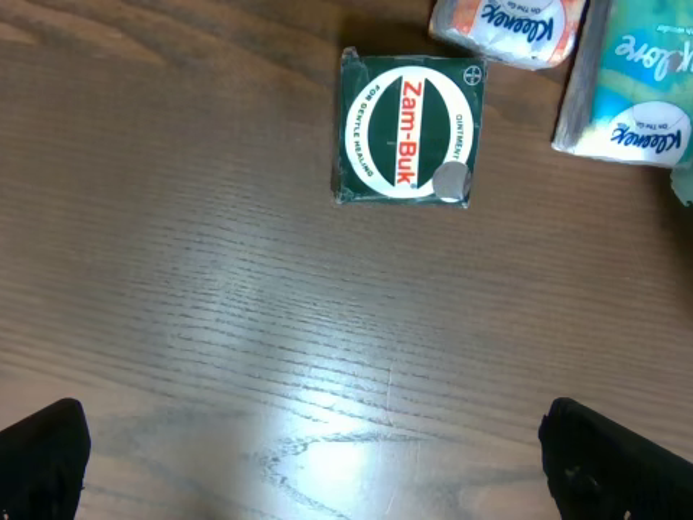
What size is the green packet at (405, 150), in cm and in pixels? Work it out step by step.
True size ≈ 6.0 cm
Endpoints: (401, 202), (414, 57)
Size in the image = √((414 − 401)² + (202 − 57)²) = 146 px
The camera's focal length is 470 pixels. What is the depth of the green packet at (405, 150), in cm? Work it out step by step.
Depth = focal length × true size / size in the image = 470 × 6.0 / 146 = 19.3 cm
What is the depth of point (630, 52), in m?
0.182
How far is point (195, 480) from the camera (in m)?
0.285
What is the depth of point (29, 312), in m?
0.256
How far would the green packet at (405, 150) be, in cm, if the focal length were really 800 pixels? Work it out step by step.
Depth = focal length × true size / size in the image = 800 × 6.0 / 146 = 32.9 cm
